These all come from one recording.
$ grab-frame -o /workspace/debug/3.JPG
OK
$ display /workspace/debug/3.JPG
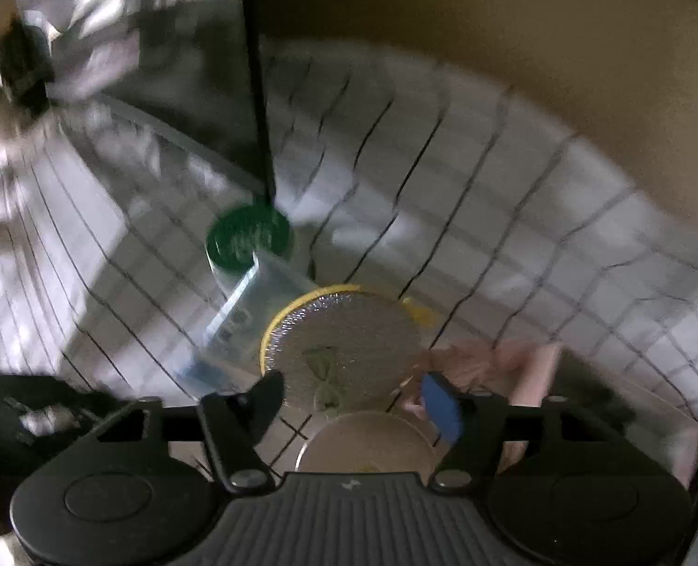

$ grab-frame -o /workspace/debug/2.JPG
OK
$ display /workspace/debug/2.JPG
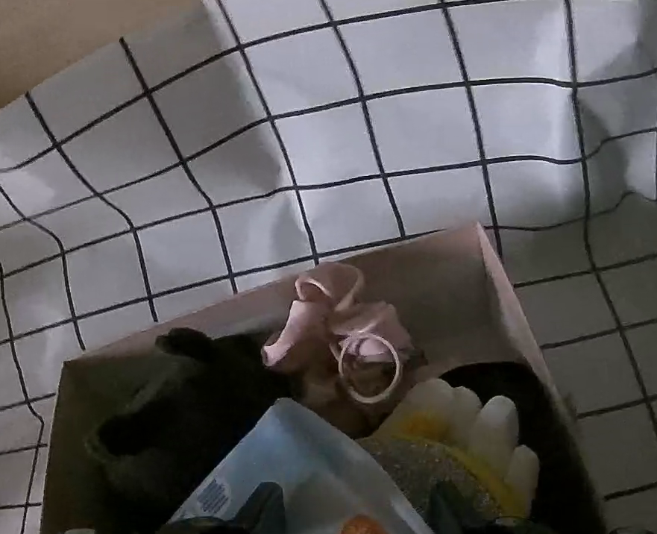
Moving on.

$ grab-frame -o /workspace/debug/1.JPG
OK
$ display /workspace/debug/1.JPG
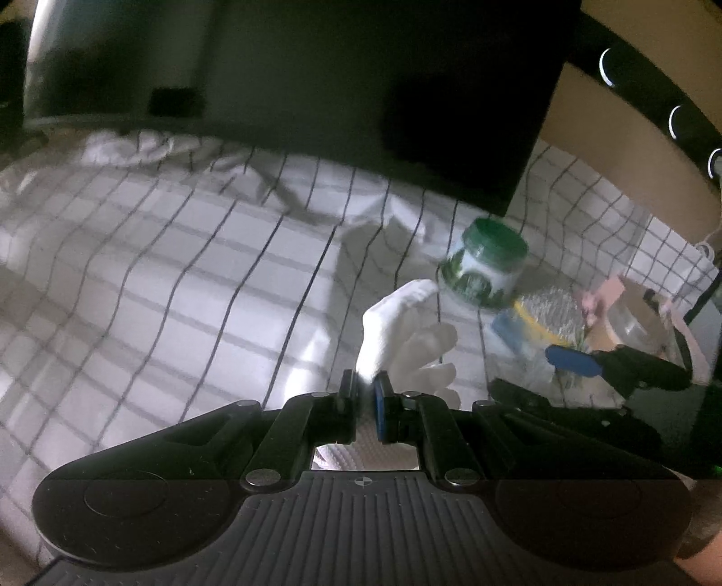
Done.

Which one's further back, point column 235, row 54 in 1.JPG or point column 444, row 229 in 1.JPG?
point column 444, row 229 in 1.JPG
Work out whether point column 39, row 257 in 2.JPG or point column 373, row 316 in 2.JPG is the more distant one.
point column 39, row 257 in 2.JPG
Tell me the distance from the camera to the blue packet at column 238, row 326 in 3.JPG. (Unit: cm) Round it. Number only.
22
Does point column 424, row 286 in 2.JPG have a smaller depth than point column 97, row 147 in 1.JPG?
Yes.
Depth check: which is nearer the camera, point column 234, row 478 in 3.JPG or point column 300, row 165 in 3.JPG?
point column 234, row 478 in 3.JPG
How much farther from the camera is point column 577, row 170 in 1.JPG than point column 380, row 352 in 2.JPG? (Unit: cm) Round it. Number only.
17
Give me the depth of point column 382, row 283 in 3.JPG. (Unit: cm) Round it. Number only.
31
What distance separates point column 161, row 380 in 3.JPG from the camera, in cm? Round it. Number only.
27
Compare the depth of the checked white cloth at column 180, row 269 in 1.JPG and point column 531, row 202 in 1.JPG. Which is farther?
point column 531, row 202 in 1.JPG
